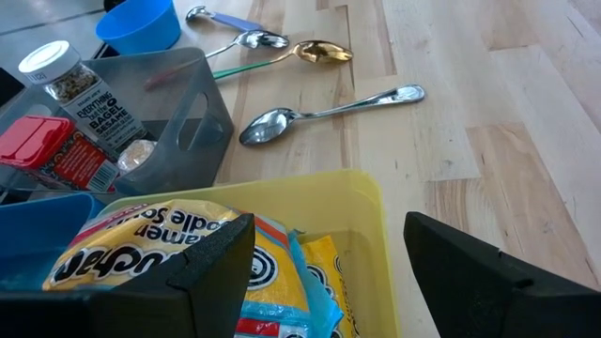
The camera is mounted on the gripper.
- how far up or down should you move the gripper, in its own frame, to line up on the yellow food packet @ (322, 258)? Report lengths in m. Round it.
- Shift 0.06 m down.
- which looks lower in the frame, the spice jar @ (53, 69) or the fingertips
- In the frame, the fingertips appear lower than the spice jar @ (53, 69).
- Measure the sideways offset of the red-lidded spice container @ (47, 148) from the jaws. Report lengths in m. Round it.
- 0.20 m to the left.
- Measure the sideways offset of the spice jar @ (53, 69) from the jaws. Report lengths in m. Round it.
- 0.21 m to the left.
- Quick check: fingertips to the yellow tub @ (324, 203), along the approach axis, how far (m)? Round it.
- Something like 0.08 m.
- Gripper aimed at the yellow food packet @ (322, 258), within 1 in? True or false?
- false
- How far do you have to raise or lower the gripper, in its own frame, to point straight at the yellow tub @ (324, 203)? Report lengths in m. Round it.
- It's 0.03 m down in the gripper's frame.
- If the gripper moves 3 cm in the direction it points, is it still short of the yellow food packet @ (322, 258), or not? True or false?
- true
